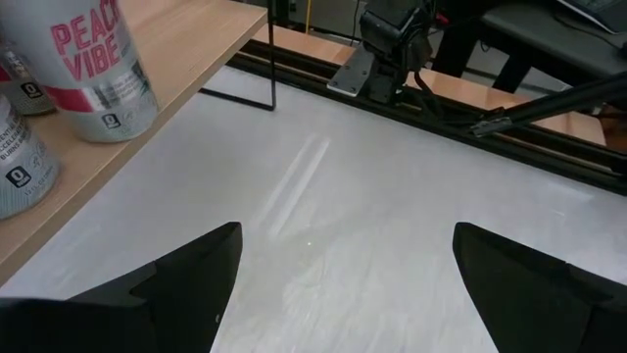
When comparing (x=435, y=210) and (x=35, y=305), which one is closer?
(x=35, y=305)

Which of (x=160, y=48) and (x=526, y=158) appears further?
(x=526, y=158)

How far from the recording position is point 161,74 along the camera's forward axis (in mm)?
269

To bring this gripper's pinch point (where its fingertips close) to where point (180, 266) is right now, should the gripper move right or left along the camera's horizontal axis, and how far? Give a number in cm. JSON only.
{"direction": "left", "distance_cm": 4.1}

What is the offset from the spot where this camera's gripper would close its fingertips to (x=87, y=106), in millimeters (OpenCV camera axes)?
(-150, -64, 82)

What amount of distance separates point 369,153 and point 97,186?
324 millimetres

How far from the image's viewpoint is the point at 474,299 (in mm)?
93

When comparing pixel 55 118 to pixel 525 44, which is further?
pixel 525 44

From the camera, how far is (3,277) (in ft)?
0.524

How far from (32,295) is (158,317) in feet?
1.104

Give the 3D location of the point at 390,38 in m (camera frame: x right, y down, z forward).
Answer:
(0.093, -0.176, 0.395)

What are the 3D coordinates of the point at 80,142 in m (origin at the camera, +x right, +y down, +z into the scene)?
(-0.159, -0.025, 0.212)

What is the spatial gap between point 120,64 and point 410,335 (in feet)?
1.039

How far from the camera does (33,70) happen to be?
175 millimetres

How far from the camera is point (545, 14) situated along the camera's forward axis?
624mm

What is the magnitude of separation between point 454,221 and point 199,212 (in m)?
0.300

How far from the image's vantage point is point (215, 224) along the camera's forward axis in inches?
13.94

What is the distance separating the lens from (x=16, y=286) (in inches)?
11.64

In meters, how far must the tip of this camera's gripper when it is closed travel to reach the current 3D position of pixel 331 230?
0.252

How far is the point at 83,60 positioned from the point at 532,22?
74.3 cm

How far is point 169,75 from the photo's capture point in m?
0.267

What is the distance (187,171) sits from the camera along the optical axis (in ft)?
1.311

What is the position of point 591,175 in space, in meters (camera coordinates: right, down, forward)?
(0.375, -0.006, 0.427)

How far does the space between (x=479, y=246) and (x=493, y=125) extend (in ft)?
1.322

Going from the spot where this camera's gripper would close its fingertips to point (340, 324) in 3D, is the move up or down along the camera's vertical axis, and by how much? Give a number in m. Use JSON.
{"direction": "down", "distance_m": 0.117}

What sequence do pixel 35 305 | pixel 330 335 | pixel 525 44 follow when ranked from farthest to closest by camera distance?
pixel 525 44, pixel 330 335, pixel 35 305

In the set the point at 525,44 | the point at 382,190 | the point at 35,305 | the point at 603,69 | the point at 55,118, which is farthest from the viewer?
the point at 525,44
